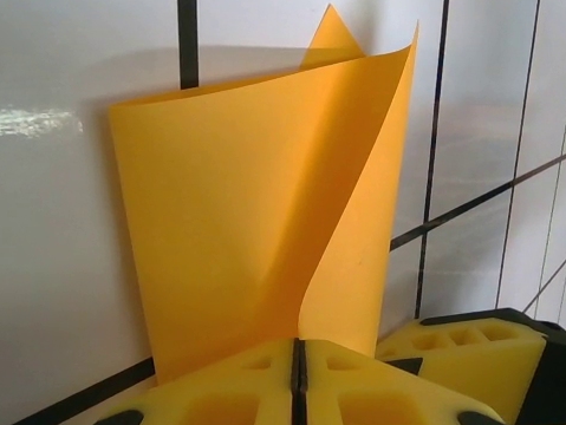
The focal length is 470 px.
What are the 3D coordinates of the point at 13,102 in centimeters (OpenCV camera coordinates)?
(-3.6, -1.5, 6.2)

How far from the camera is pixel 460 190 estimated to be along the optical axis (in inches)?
7.28

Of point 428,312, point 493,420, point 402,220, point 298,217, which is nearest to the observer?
point 493,420

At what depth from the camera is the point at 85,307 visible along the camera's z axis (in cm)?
7.6

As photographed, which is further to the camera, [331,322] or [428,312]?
[428,312]

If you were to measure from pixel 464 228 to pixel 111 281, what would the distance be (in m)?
0.158

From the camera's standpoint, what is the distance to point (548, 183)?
0.966 ft

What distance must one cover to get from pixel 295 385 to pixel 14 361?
0.137 ft

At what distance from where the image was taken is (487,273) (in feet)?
0.767

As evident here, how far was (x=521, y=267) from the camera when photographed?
0.283 meters

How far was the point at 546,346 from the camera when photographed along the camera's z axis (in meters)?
0.143

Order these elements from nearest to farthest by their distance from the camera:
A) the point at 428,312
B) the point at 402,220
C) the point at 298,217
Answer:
the point at 298,217 < the point at 402,220 < the point at 428,312

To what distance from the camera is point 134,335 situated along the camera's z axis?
85 mm

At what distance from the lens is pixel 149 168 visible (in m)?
0.076

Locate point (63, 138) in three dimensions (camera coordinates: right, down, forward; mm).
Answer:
(-32, -11, 68)

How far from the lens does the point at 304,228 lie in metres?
0.103

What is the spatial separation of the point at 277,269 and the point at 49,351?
0.146 feet

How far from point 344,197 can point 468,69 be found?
0.097 meters

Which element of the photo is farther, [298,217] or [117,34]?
[298,217]

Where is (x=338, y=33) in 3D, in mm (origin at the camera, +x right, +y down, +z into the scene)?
(13, -42, 107)

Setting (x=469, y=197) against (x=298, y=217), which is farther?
(x=469, y=197)

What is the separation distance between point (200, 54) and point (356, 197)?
1.80 inches

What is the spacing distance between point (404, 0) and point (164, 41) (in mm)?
79
